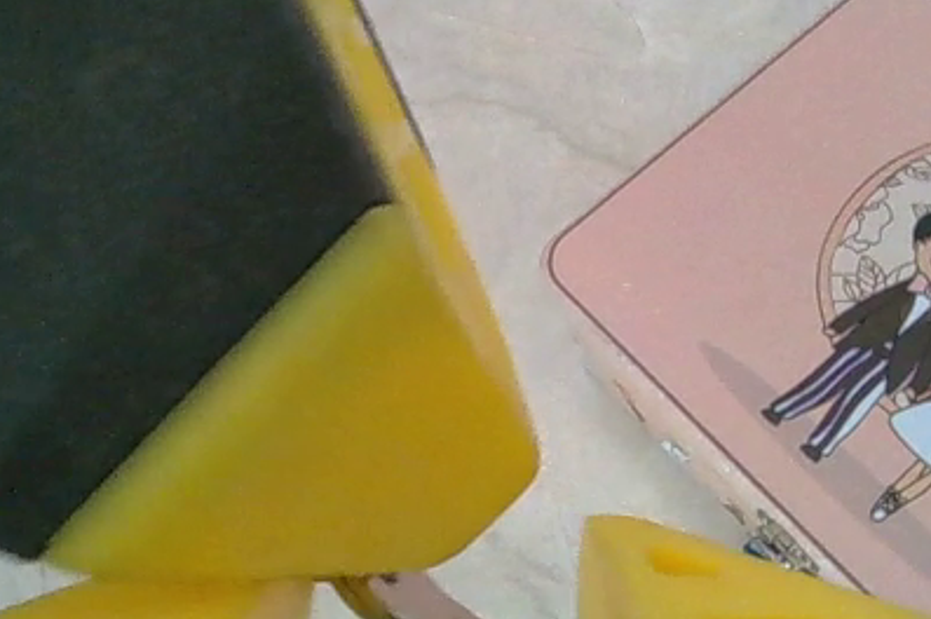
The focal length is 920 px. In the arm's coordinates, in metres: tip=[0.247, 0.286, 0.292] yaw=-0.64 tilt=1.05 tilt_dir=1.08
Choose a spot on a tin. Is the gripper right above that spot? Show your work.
Tin: pixel (711, 181)
Spot straight below the gripper: (433, 566)
Gap right in the image ≈ 0.054 m
Gap up in the image ≈ 0.164 m
Image right, in the arm's axes = (cos(yaw), sin(yaw)) = (cos(-0.64), sin(-0.64)) = (0.802, -0.597)
Image up, in the arm's axes = (-sin(yaw), cos(yaw)) = (0.597, 0.802)
Move = gap right × image right + gap up × image up = 0.054 × (0.802, -0.597) + 0.164 × (0.597, 0.802) = (0.141, 0.099) m
New position = tip + move = (0.247, 0.286) + (0.141, 0.099) = (0.388, 0.385) m
Length of the move = √(0.141² + 0.099²) = 0.172 m
Lined up (within 0.02 m)? 0.172 ≥ 0.02, so no
